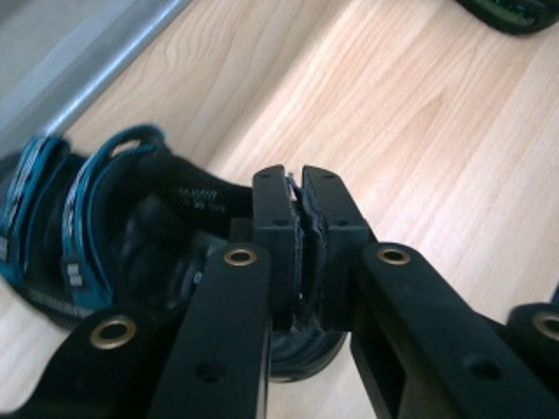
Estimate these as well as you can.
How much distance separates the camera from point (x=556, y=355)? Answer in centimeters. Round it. About 6 centimeters from the camera.
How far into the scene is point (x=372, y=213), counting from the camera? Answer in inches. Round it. 9 inches or so.
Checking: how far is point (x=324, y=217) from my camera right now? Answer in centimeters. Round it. Close to 9 centimeters.
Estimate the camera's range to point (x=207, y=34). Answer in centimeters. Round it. Approximately 25 centimeters.
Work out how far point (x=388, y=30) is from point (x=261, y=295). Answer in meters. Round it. Approximately 0.26 meters.
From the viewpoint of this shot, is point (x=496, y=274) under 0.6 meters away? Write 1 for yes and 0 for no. 1
